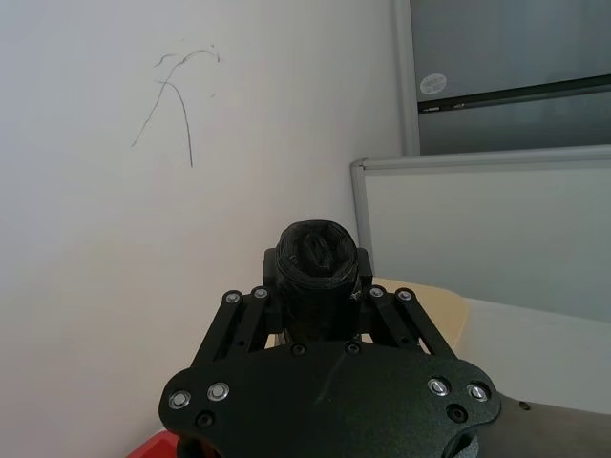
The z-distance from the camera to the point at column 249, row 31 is 48 cm.
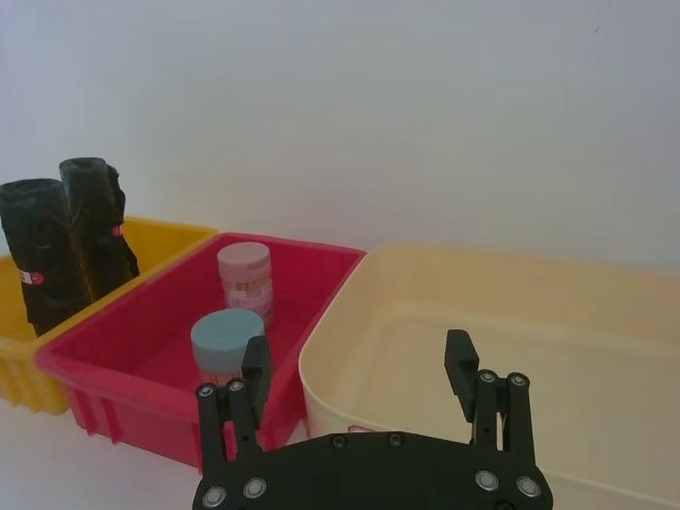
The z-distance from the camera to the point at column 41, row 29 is 56 cm.
